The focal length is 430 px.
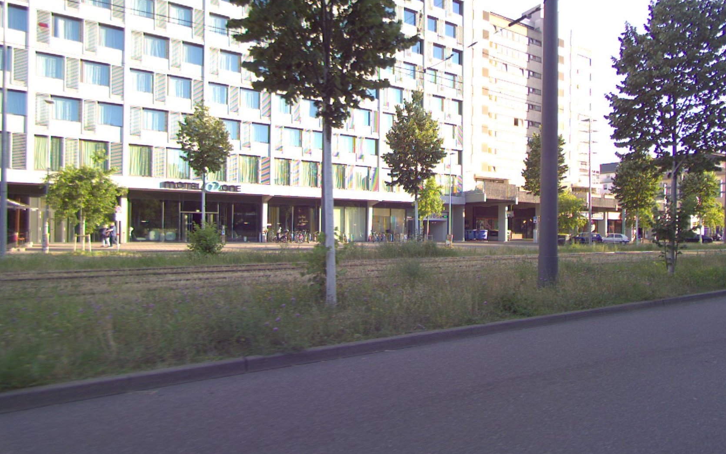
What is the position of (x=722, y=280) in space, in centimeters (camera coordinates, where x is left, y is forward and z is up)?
(-850, 1011, -122)

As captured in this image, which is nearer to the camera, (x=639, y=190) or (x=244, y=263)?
(x=244, y=263)

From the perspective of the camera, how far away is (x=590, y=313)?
709cm

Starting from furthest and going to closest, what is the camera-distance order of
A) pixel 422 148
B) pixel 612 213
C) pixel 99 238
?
pixel 612 213 > pixel 99 238 > pixel 422 148

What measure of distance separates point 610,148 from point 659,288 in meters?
5.06

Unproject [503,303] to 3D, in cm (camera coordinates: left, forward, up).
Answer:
(-224, 682, -117)

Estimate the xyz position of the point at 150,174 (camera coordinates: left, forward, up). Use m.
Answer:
(16.65, 33.53, 3.96)

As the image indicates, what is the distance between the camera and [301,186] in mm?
39919

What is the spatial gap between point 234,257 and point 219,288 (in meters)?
7.76

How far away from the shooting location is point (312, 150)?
40636 millimetres

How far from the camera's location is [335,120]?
20.5 feet

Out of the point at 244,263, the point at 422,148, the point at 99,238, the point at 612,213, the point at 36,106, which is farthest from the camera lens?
the point at 612,213

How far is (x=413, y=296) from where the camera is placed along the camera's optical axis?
6.62 meters

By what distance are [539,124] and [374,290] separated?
4.94m

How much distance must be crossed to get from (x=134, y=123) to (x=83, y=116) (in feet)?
10.7

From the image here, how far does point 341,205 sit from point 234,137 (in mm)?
19666

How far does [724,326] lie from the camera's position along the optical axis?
6446 millimetres

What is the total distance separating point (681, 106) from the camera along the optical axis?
10.7 meters

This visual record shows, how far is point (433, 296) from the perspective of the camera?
701cm

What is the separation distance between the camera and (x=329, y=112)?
6.26m

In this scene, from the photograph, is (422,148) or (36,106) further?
(36,106)

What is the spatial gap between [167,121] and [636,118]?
3274 cm

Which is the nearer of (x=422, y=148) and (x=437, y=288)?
(x=437, y=288)
